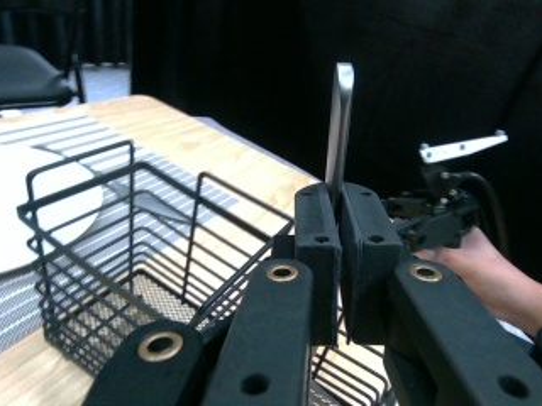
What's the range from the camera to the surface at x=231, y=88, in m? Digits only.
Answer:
1.492
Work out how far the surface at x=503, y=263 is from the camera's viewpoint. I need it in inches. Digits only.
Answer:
13.8
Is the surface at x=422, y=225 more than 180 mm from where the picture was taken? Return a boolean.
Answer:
True
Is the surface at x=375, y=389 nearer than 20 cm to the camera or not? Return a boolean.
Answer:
False
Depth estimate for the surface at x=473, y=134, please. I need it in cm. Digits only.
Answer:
106.1
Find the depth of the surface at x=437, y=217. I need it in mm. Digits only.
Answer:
339
